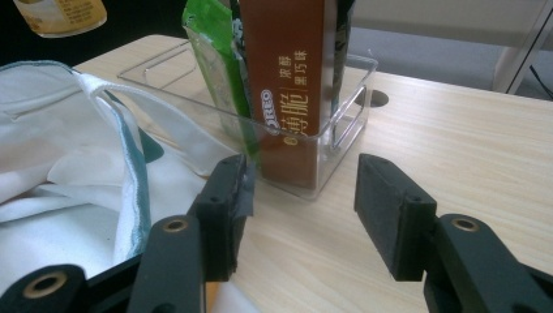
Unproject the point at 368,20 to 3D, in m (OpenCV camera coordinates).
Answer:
(0.463, -0.689, 1.420)

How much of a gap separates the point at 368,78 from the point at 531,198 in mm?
180

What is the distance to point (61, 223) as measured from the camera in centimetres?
26.4

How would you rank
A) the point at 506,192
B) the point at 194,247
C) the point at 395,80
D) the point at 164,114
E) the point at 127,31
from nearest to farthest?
the point at 194,247 < the point at 164,114 < the point at 506,192 < the point at 395,80 < the point at 127,31

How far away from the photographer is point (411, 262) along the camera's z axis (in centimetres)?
7.5

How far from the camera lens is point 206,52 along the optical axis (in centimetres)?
23.6

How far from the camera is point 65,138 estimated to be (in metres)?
0.298

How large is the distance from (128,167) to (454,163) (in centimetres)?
29.9

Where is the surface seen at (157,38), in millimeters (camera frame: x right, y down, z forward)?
(-269, -268, 638)

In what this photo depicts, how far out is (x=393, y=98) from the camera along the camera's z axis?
0.387 meters

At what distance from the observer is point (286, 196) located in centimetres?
27.4

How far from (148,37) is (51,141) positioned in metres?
0.439

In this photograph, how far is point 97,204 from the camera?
0.865 feet

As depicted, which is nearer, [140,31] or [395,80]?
[395,80]

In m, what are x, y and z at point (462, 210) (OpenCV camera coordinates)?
(0.163, 0.047, 0.247)

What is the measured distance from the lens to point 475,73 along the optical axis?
165.3 cm

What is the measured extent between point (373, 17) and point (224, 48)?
144.1 centimetres

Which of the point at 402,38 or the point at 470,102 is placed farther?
the point at 402,38

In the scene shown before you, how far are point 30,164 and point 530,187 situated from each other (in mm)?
481

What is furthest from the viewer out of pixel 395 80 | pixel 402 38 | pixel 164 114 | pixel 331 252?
pixel 402 38

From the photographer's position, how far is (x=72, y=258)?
0.775 feet

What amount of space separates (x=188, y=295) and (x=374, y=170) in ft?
0.207

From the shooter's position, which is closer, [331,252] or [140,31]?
[331,252]
